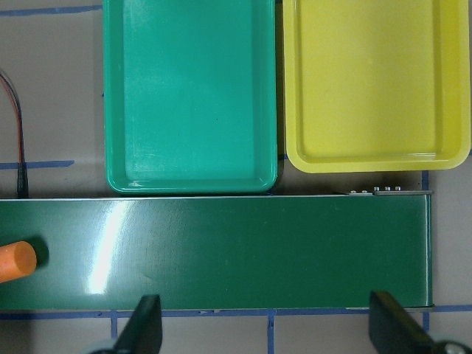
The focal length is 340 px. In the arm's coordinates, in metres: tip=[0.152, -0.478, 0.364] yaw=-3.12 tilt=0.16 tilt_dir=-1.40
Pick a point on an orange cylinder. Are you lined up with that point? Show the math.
Orange cylinder: pixel (17, 256)
Where the gripper would land: (253, 230)
Error right in the image ~ -0.305 m
Error up in the image ~ -0.024 m
Image right, in the arm's axes = (cos(yaw), sin(yaw)) = (cos(-3.12), sin(-3.12)) = (-1.000, -0.022)
Image up, in the arm's axes = (-sin(yaw), cos(yaw)) = (0.022, -1.000)
Move = error right * image right + error up * image up = -0.305 * (-1.000, -0.022) + (-0.024) * (0.022, -1.000) = (0.304, 0.031) m
Target = tip + move = (0.152, -0.478) + (0.304, 0.031) = (0.456, -0.447) m
Distance to move = sqrt(0.304**2 + 0.031**2) = 0.306 m
Lined up (within 0.02 m)? 0.306 >= 0.02, so no
